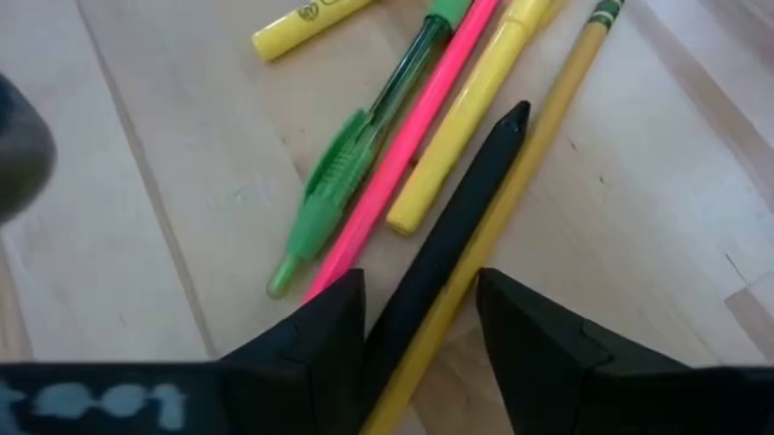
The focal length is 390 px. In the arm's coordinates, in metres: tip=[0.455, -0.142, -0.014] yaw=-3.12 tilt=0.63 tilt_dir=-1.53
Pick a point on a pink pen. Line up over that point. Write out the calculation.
Pink pen: at (405, 152)
Where the gripper would land: (425, 289)
Offset right in the picture ~ -0.005 m
Offset up in the picture ~ 0.034 m
Picture right, in the arm's axes = (cos(yaw), sin(yaw)) = (cos(-3.12), sin(-3.12)) = (-1.000, -0.022)
Picture up, in the arm's axes = (-sin(yaw), cos(yaw)) = (0.022, -1.000)
Move = offset right * picture right + offset up * picture up = -0.005 * (-1.000, -0.022) + 0.034 * (0.022, -1.000) = (0.006, -0.034) m
New position = tip + move = (0.455, -0.142) + (0.006, -0.034) = (0.461, -0.176) m
Length of the move = sqrt(0.006**2 + (-0.034)**2) = 0.035 m
Lined up before the move (within 0.02 m)? 0.035 >= 0.02, so no
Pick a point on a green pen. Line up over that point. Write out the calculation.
Green pen: at (351, 163)
Where the gripper would land: (425, 289)
Offset right in the picture ~ -0.019 m
Offset up in the picture ~ 0.031 m
Picture right, in the arm's axes = (cos(yaw), sin(yaw)) = (cos(-3.12), sin(-3.12)) = (-1.000, -0.022)
Picture up, in the arm's axes = (-sin(yaw), cos(yaw)) = (0.022, -1.000)
Move = offset right * picture right + offset up * picture up = -0.019 * (-1.000, -0.022) + 0.031 * (0.022, -1.000) = (0.020, -0.031) m
New position = tip + move = (0.455, -0.142) + (0.020, -0.031) = (0.475, -0.173) m
Length of the move = sqrt(0.020**2 + (-0.031)**2) = 0.037 m
Lined up before the move (within 0.02 m)? 0.037 >= 0.02, so no
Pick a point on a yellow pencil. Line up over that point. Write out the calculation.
Yellow pencil: at (531, 157)
Where the gripper would land: (425, 289)
Offset right in the picture ~ 0.028 m
Offset up in the picture ~ 0.032 m
Picture right, in the arm's axes = (cos(yaw), sin(yaw)) = (cos(-3.12), sin(-3.12)) = (-1.000, -0.022)
Picture up, in the arm's axes = (-sin(yaw), cos(yaw)) = (0.022, -1.000)
Move = offset right * picture right + offset up * picture up = 0.028 * (-1.000, -0.022) + 0.032 * (0.022, -1.000) = (-0.027, -0.033) m
New position = tip + move = (0.455, -0.142) + (-0.027, -0.033) = (0.428, -0.175) m
Length of the move = sqrt((-0.027)**2 + (-0.033)**2) = 0.043 m
Lined up before the move (within 0.02 m)? 0.043 >= 0.02, so no
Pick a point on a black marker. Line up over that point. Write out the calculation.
Black marker: at (466, 212)
Where the gripper would land: (425, 289)
Offset right in the picture ~ 0.010 m
Offset up in the picture ~ 0.018 m
Picture right, in the arm's axes = (cos(yaw), sin(yaw)) = (cos(-3.12), sin(-3.12)) = (-1.000, -0.022)
Picture up, in the arm's axes = (-sin(yaw), cos(yaw)) = (0.022, -1.000)
Move = offset right * picture right + offset up * picture up = 0.010 * (-1.000, -0.022) + 0.018 * (0.022, -1.000) = (-0.010, -0.018) m
New position = tip + move = (0.455, -0.142) + (-0.010, -0.018) = (0.445, -0.160) m
Length of the move = sqrt((-0.010)**2 + (-0.018)**2) = 0.021 m
Lined up before the move (within 0.02 m)? 0.021 >= 0.02, so no
